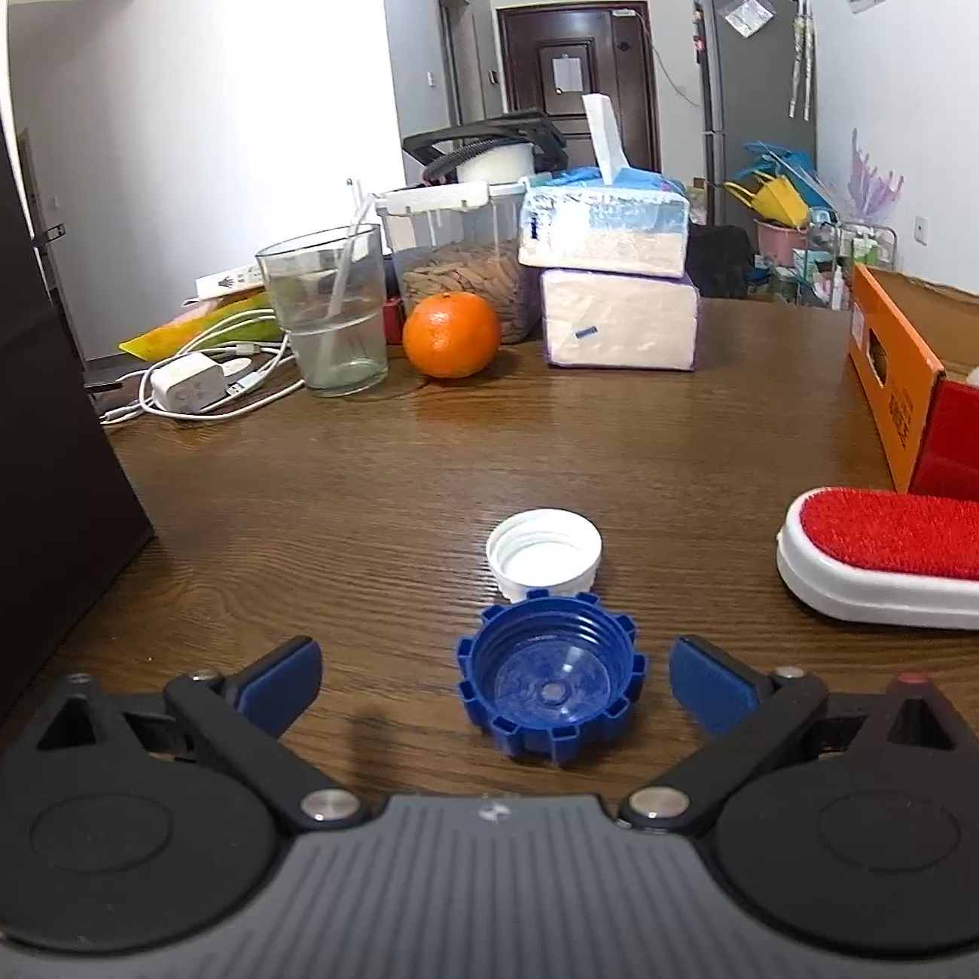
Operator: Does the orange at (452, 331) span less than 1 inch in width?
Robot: No
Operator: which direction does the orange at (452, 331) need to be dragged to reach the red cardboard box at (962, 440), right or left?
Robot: right
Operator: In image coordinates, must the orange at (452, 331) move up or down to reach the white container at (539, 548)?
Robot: down
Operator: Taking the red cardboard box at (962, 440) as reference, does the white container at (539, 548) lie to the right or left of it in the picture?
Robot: left
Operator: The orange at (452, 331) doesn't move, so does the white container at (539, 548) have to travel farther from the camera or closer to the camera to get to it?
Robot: farther
